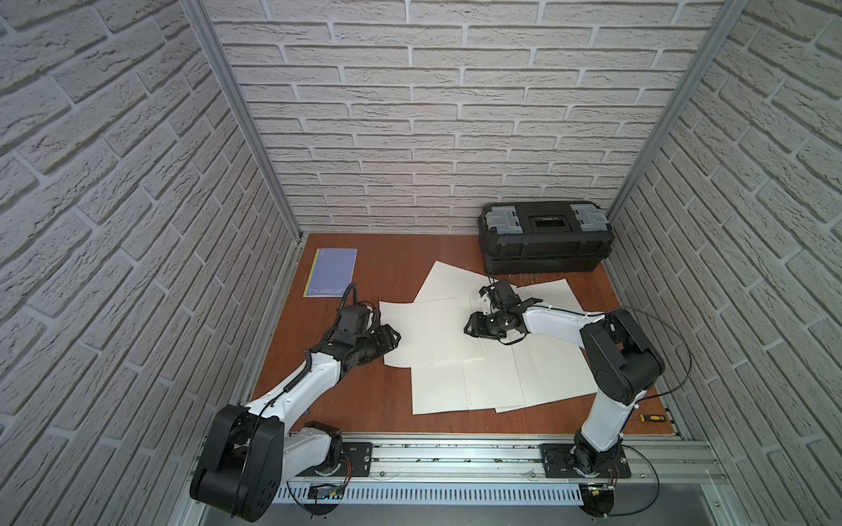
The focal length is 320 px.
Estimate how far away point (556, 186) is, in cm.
110.8
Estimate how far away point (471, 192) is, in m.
1.126
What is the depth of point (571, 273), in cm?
112.0
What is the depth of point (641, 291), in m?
1.024
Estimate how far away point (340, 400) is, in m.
0.851
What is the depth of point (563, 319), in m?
0.593
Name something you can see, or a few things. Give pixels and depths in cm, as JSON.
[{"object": "aluminium mounting rail", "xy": [657, 461], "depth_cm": 77.1}, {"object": "black plastic toolbox", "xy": [516, 237], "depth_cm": 99.4}]
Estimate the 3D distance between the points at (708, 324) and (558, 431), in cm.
45.1
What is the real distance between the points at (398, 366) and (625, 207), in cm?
95.0
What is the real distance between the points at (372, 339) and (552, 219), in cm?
68.3
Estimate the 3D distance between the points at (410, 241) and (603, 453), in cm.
87.4
